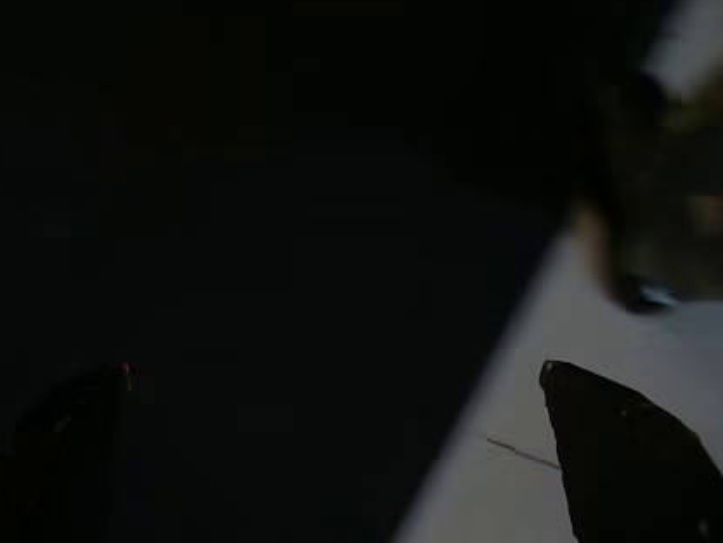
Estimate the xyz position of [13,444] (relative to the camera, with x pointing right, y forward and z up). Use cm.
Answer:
(-4.1, 7.7, -2.0)

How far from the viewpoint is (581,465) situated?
3.83 inches

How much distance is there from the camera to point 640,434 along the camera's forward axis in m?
0.086

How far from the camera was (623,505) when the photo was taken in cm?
8.7

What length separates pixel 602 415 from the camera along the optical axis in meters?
0.093

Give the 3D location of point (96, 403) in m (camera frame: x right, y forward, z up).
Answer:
(-0.035, 0.088, -0.017)

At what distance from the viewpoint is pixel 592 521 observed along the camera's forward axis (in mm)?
94

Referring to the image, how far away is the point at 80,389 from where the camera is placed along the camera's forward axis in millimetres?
89

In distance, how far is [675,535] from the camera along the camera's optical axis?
77mm

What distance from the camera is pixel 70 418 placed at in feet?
0.268

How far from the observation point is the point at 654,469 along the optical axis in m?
0.082

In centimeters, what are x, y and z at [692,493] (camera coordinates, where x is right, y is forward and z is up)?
(3.6, 7.7, -2.4)
